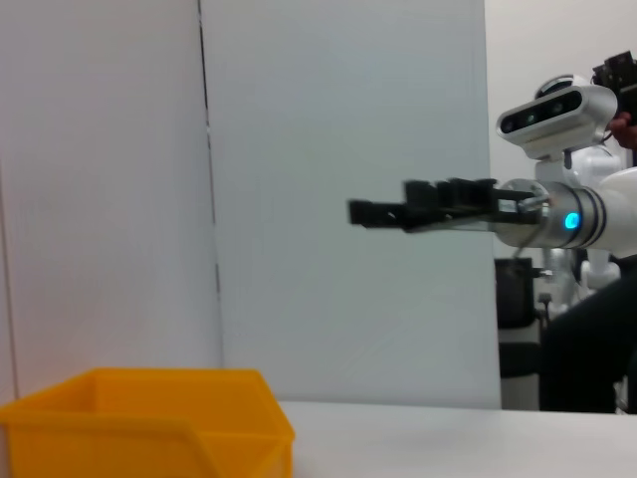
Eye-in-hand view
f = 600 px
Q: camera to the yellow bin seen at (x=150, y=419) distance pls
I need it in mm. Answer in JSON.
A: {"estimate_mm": 459}
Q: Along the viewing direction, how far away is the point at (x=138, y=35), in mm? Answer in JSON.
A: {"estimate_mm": 741}
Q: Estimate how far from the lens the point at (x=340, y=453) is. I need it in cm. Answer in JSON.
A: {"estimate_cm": 68.2}
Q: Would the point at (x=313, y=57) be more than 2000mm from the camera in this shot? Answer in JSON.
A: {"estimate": false}
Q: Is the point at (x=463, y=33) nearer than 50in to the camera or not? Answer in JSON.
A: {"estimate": true}
